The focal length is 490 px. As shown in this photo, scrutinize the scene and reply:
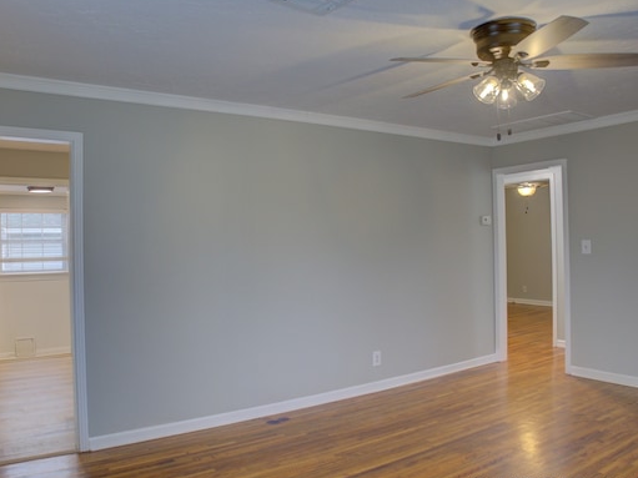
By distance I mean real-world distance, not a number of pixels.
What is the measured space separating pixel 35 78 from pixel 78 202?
81cm

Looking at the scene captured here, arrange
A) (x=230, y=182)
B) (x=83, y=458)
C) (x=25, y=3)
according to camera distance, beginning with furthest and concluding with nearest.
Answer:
(x=230, y=182) → (x=83, y=458) → (x=25, y=3)

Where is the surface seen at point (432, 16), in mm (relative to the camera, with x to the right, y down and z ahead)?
(530, -1040, 2329)

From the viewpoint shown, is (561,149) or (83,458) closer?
(83,458)

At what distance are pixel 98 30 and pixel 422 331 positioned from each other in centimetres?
379

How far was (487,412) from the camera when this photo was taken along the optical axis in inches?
154

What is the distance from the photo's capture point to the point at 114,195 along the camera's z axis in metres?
3.30

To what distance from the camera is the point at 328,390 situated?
4.22 meters

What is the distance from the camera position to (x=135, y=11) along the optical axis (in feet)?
7.16

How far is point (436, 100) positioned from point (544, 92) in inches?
30.3

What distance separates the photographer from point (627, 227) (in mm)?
4486

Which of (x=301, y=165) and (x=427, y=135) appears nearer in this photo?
(x=301, y=165)

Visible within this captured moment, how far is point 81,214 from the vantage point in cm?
319

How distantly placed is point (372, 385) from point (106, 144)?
9.81ft

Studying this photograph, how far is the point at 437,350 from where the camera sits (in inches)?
196

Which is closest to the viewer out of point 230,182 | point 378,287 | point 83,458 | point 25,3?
point 25,3

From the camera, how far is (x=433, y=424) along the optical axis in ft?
12.0

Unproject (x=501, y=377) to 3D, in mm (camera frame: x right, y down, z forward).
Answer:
(1763, 1344, 4869)

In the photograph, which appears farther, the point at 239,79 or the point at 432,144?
the point at 432,144

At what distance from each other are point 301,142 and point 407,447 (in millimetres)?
2439

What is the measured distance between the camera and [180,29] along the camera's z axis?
94.0 inches

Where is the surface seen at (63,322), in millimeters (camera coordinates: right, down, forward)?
(-3282, 1072, 6195)

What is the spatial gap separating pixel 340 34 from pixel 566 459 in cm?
281
